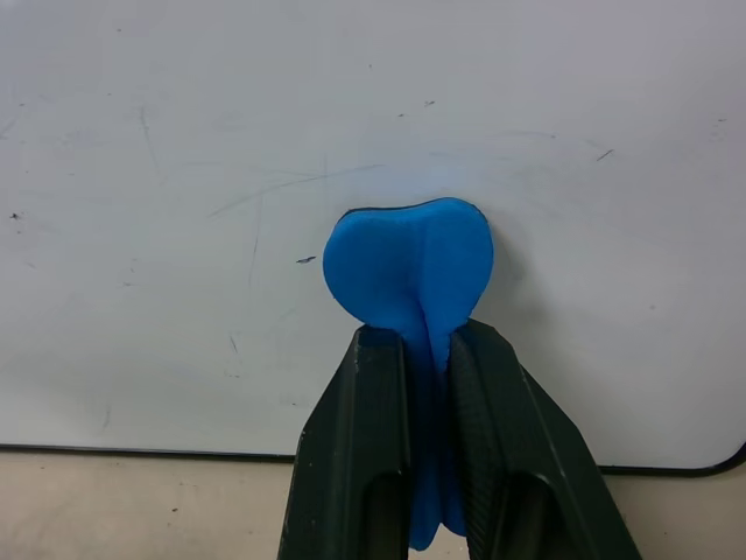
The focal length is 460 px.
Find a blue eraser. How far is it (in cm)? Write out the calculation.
Location: (408, 268)
Edge pixels: (401, 208), (443, 523)
Size in the image = √((443 − 401)² + (523 − 208)²) = 318 px
Real size ≈ 6.0 cm
Depth = focal length × real size / size in the image = 460 × 6.0 / 318 = 8.7 cm
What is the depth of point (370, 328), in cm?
8.7
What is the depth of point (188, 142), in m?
0.09
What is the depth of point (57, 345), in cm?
12.7
